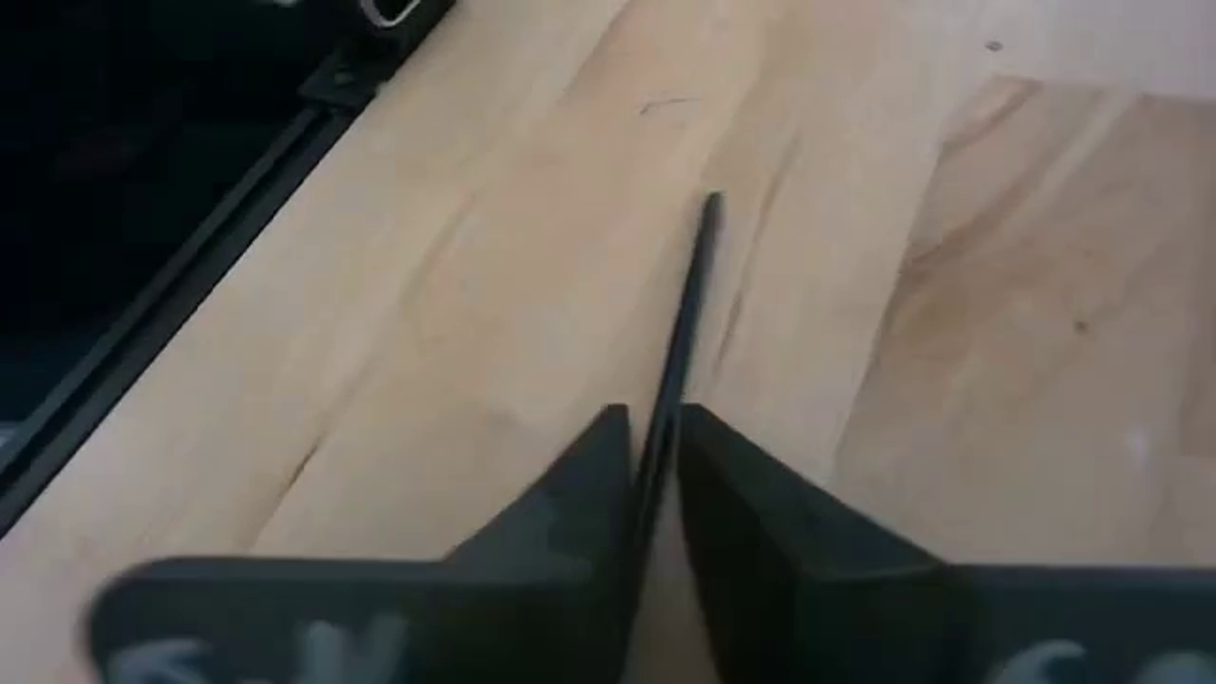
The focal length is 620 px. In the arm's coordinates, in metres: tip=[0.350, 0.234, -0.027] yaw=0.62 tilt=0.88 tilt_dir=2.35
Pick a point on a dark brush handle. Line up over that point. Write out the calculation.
Dark brush handle: pixel (664, 403)
Spot straight below the gripper: (662, 451)
Gap right in the picture ~ 0.001 m
Gap up in the picture ~ 0.000 m
Picture right, in the arm's axes = (cos(yaw), sin(yaw)) = (cos(0.62), sin(0.62)) = (0.814, 0.581)
Picture up, in the arm's axes = (-sin(yaw), cos(yaw)) = (-0.581, 0.814)
Move = gap right * picture right + gap up * picture up = 0.001 * (0.814, 0.581) + 0.000 * (-0.581, 0.814) = (0.001, 0.001) m
Target = tip + move = (0.350, 0.234) + (0.001, 0.001) = (0.351, 0.235) m
Distance to move = sqrt(0.001**2 + 0.001**2) = 0.001 m
Lined up before moving (within 0.02 m)? 0.001 < 0.02, so yes
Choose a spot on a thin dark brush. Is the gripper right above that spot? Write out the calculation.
Thin dark brush: pixel (686, 303)
Spot straight below the gripper: (662, 451)
Gap right in the picture ~ 0.006 m
Gap up in the picture ~ 0.015 m
Picture right, in the arm's axes = (cos(yaw), sin(yaw)) = (cos(0.62), sin(0.62)) = (0.814, 0.581)
Picture up, in the arm's axes = (-sin(yaw), cos(yaw)) = (-0.581, 0.814)
Move = gap right * picture right + gap up * picture up = 0.006 * (0.814, 0.581) + 0.015 * (-0.581, 0.814) = (-0.004, 0.016) m
Target = tip + move = (0.350, 0.234) + (-0.004, 0.016) = (0.346, 0.250) m
Distance to move = sqrt((-0.004)**2 + 0.016**2) = 0.016 m
Lined up (within 0.02 m)? 0.016 < 0.02, so yes
